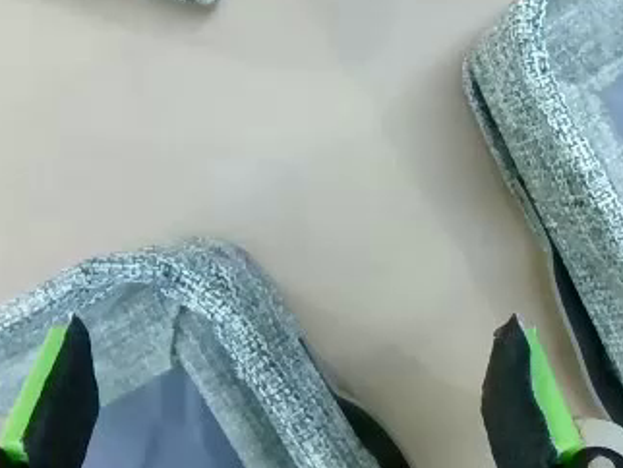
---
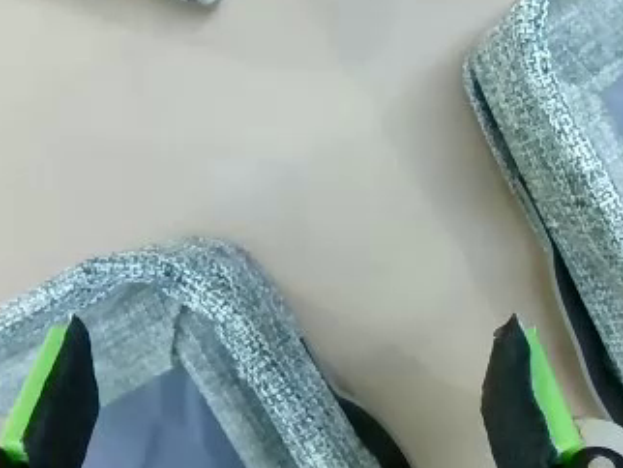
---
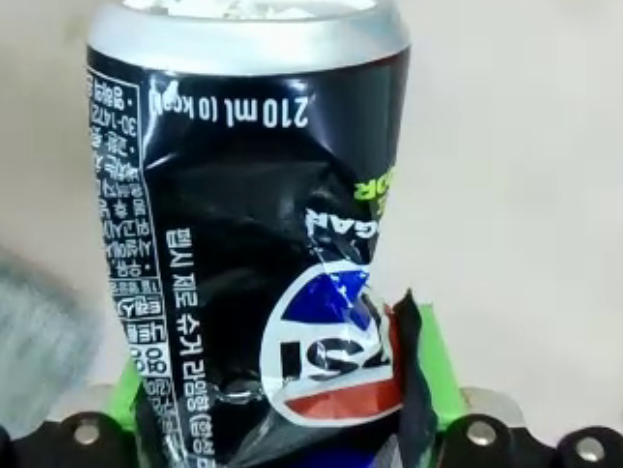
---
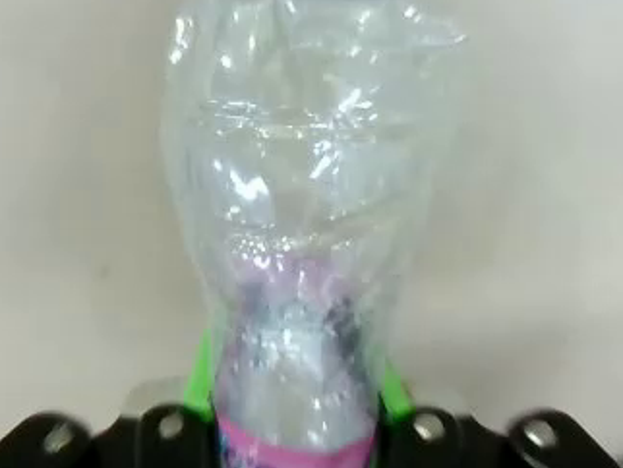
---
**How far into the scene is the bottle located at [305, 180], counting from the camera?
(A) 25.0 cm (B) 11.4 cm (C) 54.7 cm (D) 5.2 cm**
B

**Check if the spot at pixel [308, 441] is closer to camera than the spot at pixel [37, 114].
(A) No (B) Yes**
B

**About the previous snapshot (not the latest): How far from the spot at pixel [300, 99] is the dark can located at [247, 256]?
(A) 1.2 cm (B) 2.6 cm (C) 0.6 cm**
B

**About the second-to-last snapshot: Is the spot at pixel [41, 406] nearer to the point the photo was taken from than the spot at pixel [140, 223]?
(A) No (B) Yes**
A

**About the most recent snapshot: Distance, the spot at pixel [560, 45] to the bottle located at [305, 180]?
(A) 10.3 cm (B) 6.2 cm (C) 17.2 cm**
A

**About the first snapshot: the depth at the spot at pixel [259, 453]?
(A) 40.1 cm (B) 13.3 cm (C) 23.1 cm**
C

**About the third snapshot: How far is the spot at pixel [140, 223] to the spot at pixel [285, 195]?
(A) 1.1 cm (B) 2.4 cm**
B

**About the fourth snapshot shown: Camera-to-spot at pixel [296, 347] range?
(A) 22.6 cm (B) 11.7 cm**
B

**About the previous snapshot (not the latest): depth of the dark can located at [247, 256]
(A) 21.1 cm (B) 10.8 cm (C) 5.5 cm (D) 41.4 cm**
B

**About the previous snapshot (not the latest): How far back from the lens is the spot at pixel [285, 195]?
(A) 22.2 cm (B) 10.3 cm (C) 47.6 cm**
B

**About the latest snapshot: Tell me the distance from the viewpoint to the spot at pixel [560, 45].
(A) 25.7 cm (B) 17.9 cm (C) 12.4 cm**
B

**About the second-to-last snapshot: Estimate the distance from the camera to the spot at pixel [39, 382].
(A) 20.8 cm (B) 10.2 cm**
A

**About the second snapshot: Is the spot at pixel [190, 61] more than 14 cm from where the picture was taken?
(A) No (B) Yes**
B

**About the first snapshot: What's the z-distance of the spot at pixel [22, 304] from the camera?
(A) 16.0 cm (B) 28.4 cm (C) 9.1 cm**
A

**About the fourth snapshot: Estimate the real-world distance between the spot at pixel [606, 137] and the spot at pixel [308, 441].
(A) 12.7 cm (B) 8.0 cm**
A

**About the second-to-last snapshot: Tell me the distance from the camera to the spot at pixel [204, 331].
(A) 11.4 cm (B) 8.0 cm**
A

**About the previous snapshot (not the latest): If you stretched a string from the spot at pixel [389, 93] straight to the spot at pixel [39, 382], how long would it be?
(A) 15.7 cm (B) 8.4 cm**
A

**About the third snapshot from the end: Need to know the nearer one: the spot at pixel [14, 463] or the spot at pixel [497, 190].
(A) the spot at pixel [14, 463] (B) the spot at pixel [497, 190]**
A

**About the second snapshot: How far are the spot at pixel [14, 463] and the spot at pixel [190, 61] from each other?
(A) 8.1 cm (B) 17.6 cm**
B

